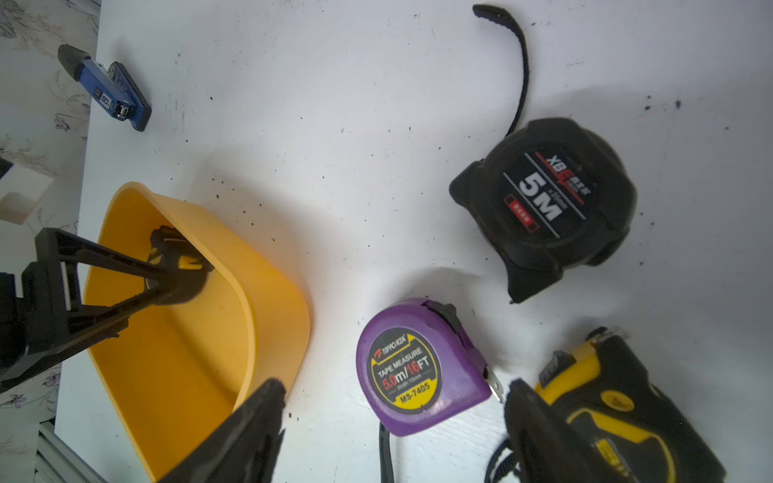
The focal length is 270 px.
the purple tape measure depth from viewpoint (mm): 149
the purple tape measure lateral offset (mm): right by 20
